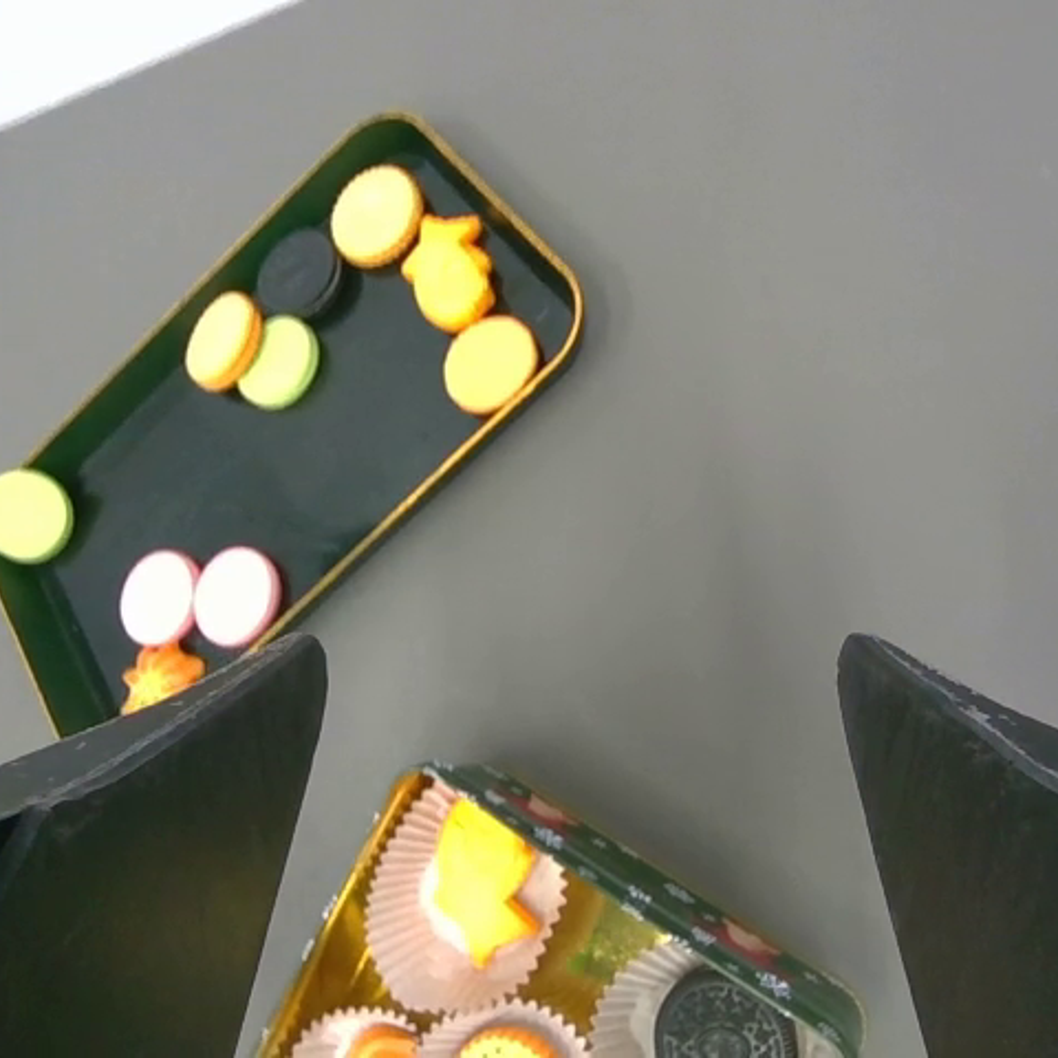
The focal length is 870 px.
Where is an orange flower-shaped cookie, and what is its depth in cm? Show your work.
Pixel: (168, 671)
Opposite edges: (127, 684), (197, 657)
Apparent span = sqrt((197 - 127)^2 + (684 - 657)^2) = 75 px
Physical span: about 3.6 cm
Depth = focal length * physical span / apparent span = 870 * 3.6 / 75 = 41.8 cm
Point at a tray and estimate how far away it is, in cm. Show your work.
Pixel: (168, 463)
Opposite edges: (26, 665), (504, 204)
Apparent span = sqrt((504 - 26)^2 + (665 - 204)^2) = 664 px
Physical span: about 31.5 cm
Depth = focal length * physical span / apparent span = 870 * 31.5 / 664 = 41.3 cm
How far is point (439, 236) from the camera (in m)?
0.394
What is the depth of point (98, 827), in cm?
8.2
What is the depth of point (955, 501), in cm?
30.6
